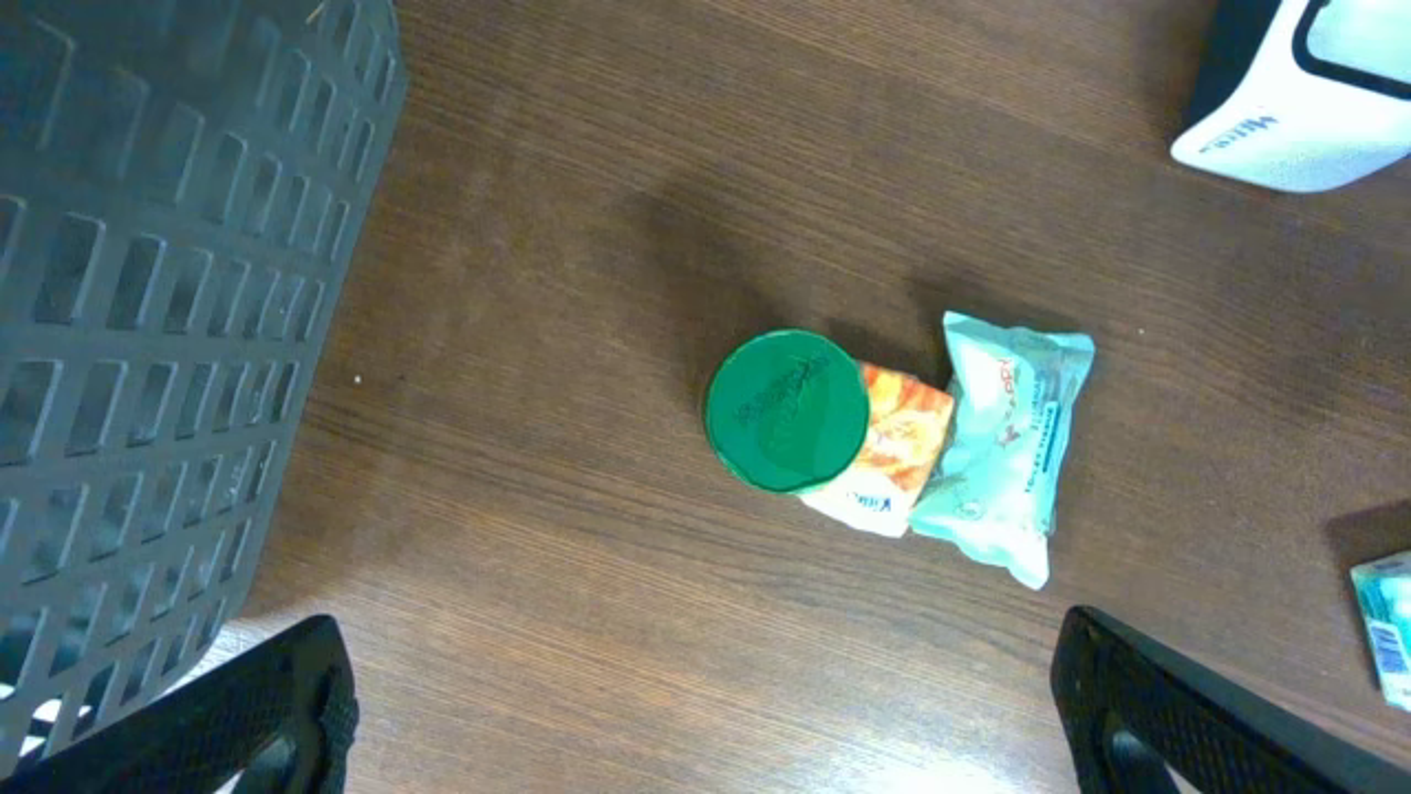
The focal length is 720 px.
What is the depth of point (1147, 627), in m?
0.38
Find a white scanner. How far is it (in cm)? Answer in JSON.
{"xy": [1301, 106], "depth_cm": 31.6}
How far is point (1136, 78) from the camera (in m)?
0.37
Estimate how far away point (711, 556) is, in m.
0.37
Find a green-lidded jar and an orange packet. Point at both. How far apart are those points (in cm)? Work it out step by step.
Green-lidded jar: pixel (785, 398), depth ≈ 28.6 cm
Orange packet: pixel (869, 497), depth ≈ 34.0 cm
Offset in the image plane ≈ 6.6 cm
Depth offset = 34.0 - 28.6 = 5.4 cm
Total distance = sqrt(offset in the image plane^2 + depth offset^2) = sqrt(6.6^2 + 5.4^2) = 8.5 cm
